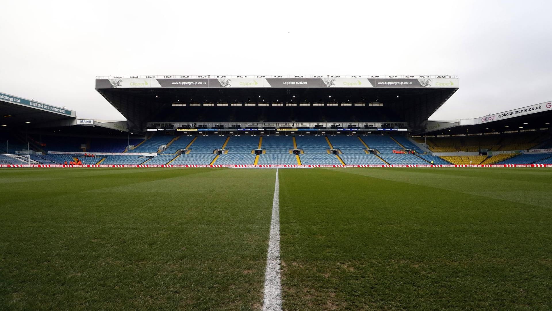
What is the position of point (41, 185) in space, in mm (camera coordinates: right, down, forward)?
(-10156, 1303, 10422)

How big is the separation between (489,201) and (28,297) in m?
9.15

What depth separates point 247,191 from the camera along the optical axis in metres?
8.91

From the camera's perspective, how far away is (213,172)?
20.6m

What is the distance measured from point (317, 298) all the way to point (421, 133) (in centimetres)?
5501

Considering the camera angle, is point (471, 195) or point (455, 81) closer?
point (471, 195)

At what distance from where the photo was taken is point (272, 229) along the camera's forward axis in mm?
4145

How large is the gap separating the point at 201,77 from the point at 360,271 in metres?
40.4

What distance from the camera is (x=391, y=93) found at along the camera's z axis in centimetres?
4331

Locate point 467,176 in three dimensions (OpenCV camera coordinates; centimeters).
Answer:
(1237, 134, 1549)

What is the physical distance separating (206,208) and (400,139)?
53.7m

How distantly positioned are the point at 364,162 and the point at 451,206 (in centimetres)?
3617

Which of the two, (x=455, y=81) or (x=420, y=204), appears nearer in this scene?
(x=420, y=204)

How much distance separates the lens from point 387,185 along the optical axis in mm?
10734

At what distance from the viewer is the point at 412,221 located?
14.8 feet

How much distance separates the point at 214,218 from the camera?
4867 mm

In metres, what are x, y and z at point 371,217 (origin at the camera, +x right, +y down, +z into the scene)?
(1.92, 1.25, 4.85)

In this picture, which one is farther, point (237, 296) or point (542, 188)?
point (542, 188)

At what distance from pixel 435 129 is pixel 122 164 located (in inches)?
2201

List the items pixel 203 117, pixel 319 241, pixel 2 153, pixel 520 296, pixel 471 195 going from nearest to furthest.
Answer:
1. pixel 520 296
2. pixel 319 241
3. pixel 471 195
4. pixel 2 153
5. pixel 203 117

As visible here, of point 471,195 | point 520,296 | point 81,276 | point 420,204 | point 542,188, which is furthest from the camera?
point 542,188

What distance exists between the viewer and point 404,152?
4572 cm

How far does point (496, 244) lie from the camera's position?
10.7ft
